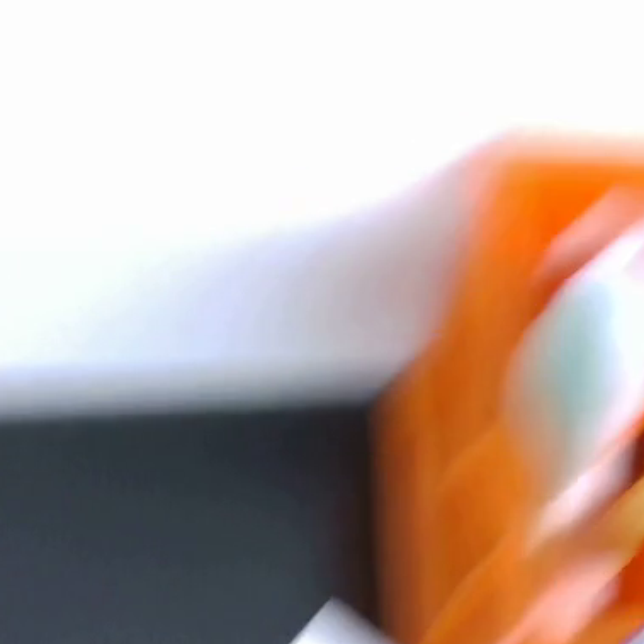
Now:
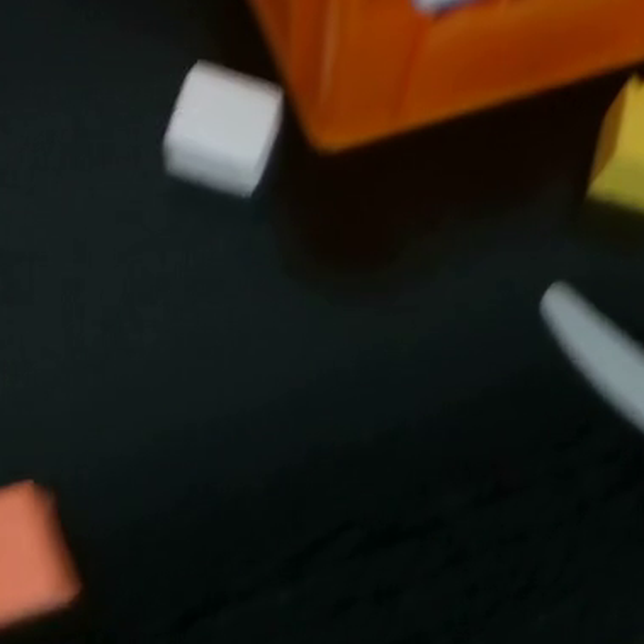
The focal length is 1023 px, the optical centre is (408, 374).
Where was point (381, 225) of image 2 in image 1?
out of view
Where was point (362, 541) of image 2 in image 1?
out of view
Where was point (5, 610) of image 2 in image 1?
out of view
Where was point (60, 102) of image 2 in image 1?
[158, 578]
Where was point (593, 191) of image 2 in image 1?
out of view
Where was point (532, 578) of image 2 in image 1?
out of view
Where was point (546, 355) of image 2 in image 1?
out of view
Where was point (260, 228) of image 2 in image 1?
out of view
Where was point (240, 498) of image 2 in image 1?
out of view
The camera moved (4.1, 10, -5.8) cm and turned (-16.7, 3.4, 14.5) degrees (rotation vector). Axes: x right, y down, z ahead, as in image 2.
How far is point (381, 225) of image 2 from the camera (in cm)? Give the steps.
In image 1: out of view, so can't triangulate
Depth ≈ 42.5 cm
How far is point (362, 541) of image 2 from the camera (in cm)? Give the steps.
In image 1: out of view, so can't triangulate
Depth ≈ 38.4 cm
